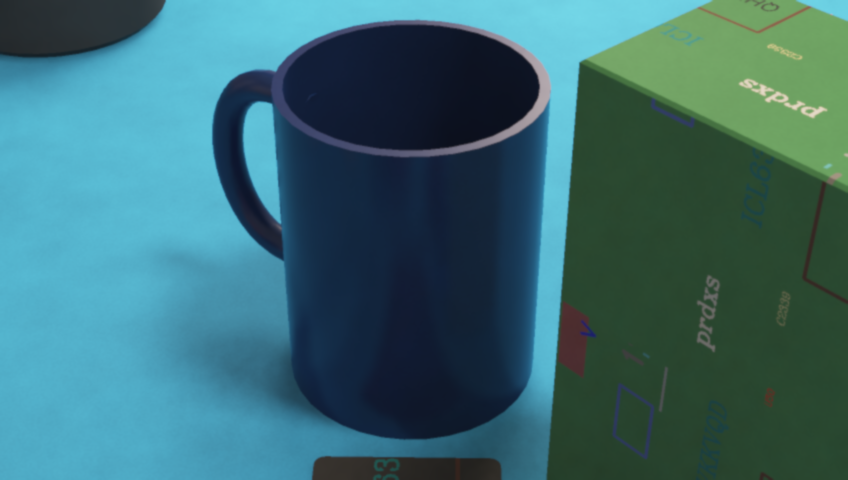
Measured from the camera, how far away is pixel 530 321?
15.58 inches

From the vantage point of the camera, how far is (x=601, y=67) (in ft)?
0.891

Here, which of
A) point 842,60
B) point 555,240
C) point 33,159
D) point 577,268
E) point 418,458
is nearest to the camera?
point 842,60

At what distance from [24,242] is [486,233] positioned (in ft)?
0.646

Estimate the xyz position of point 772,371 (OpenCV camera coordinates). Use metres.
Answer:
(0.070, 0.026, 0.267)

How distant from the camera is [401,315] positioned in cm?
36.4

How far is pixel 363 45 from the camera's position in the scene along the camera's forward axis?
0.395 m

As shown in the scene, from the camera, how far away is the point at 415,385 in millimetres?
379

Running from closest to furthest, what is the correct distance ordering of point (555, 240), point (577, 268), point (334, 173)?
point (577, 268), point (334, 173), point (555, 240)

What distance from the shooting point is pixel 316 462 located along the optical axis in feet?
1.257

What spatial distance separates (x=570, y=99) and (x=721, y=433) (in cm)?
28.7

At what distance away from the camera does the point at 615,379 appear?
307mm

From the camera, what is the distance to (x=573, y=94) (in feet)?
1.833

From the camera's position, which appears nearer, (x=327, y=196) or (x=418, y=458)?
(x=327, y=196)

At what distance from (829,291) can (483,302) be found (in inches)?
5.32

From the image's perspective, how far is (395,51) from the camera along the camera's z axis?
39.9 cm

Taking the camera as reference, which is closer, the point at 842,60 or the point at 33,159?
the point at 842,60

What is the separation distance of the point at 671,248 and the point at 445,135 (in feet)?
0.492

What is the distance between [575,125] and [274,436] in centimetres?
15.7

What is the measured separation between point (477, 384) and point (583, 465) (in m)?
0.062

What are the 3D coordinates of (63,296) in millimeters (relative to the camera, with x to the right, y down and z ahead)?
(-121, 19, 447)

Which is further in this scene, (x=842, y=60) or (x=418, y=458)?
(x=418, y=458)

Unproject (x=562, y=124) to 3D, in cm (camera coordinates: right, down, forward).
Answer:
(5.6, -4.7, 53.9)
